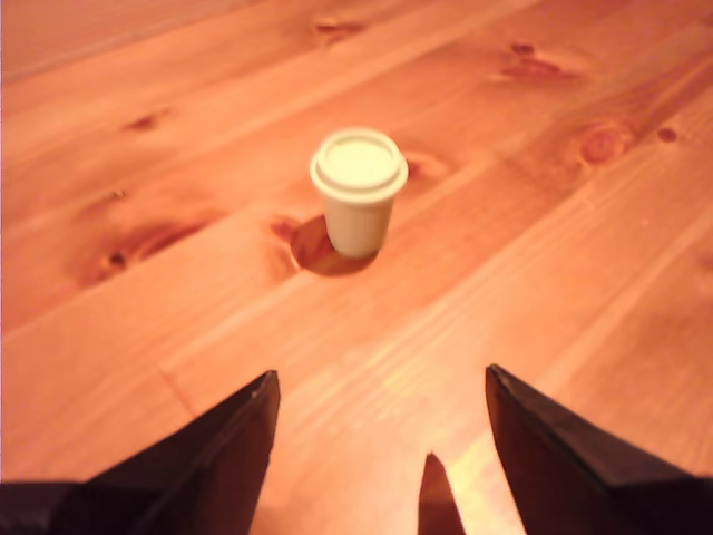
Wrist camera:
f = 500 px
need distance the spot at pixel (572, 356) to the pale green coffee capsule near (358, 192)
[centimeters] Answer: 9.7 cm
How much is the distance from the spot at pixel (400, 348) to the pine table near (579, 279)? [centimeters] Answer: 8.2 cm
Give the depth of the spot at pixel (139, 394) relative to the camera. [centimeters] Answer: 16.9 cm
what depth is the spot at pixel (222, 370) at
[centimeters] Answer: 17.5 cm
farther from camera: the pine table near (579, 279) than the pale green coffee capsule near (358, 192)? Yes or no? Answer: yes
